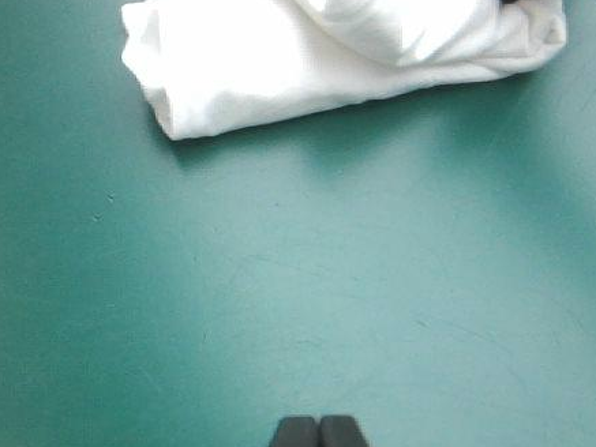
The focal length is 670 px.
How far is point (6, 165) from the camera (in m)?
0.361
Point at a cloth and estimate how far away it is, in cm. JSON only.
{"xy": [222, 62], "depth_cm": 36.4}
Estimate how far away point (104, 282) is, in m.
0.347
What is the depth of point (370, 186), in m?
0.371
